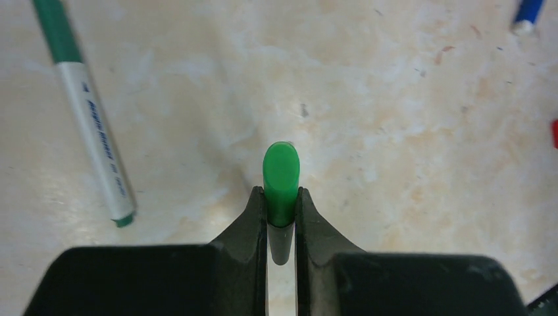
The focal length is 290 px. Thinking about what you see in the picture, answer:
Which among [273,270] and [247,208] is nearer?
[247,208]

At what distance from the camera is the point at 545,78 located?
0.278 m

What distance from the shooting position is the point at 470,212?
277mm

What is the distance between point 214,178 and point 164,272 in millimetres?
157

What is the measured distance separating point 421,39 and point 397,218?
148 mm

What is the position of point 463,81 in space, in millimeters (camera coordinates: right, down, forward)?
(156, -66, 244)

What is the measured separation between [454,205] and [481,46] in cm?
14.4

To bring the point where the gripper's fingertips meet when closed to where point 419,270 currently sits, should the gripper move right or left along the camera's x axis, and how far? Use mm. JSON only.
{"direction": "right", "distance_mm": 16}

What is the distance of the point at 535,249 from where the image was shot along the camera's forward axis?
0.324m

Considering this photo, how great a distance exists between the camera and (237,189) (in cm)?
19.3

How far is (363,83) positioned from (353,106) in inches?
0.74

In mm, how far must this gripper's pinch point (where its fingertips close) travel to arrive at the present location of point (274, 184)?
34

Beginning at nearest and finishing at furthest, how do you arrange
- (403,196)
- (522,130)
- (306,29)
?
(306,29)
(403,196)
(522,130)

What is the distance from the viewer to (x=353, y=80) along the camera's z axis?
208 millimetres

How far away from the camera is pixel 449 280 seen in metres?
0.032

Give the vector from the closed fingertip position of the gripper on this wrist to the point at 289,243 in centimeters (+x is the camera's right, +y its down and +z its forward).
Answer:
(0.3, 2.7, 0.4)

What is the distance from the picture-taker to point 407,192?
0.802 ft

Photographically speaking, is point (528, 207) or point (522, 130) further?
point (528, 207)

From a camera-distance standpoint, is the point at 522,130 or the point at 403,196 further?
the point at 522,130

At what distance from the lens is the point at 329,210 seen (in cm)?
22.1

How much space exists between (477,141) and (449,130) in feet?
0.130

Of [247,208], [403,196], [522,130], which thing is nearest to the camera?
[247,208]

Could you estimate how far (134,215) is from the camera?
0.572ft

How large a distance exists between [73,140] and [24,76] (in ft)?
0.124

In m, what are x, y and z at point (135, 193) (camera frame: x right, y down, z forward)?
(-0.090, 0.022, 0.172)

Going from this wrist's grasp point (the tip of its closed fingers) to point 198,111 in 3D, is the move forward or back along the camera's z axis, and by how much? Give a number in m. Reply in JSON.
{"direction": "forward", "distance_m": 0.027}

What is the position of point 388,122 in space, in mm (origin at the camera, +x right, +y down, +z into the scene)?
(83, -28, 225)
